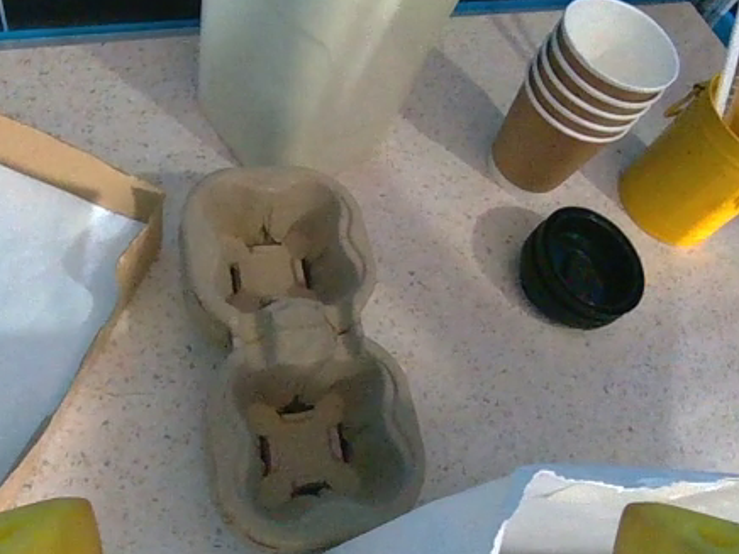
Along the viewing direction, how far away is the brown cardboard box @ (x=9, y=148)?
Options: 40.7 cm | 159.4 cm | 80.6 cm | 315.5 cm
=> 40.7 cm
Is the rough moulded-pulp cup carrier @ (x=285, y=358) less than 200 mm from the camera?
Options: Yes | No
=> No
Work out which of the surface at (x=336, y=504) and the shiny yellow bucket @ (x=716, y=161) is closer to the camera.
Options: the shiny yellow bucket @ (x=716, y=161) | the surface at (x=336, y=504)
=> the surface at (x=336, y=504)
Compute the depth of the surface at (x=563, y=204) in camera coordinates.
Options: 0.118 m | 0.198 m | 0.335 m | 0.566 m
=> 0.566 m
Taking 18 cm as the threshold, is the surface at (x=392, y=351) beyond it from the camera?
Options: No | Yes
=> Yes
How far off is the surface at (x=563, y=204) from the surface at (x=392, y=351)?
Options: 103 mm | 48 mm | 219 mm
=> 219 mm
